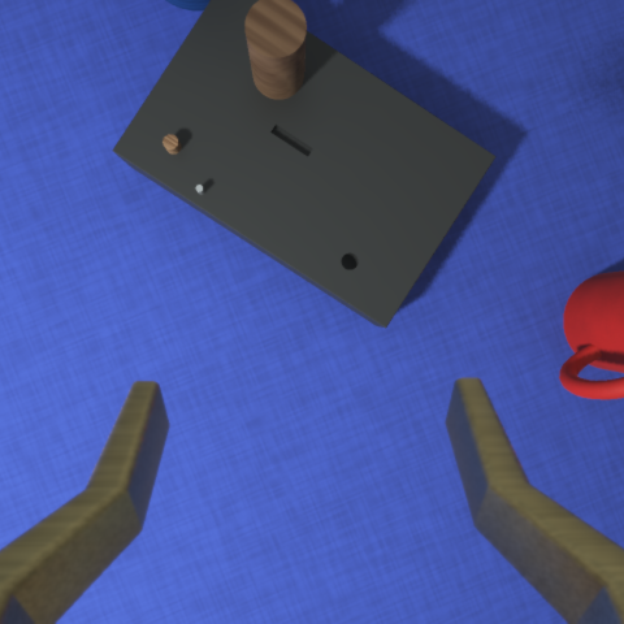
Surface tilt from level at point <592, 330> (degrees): 90°
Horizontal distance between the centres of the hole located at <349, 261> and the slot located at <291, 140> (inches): 3.1 in
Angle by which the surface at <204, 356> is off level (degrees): 0°
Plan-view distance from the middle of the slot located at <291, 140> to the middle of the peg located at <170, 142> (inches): 2.7 in
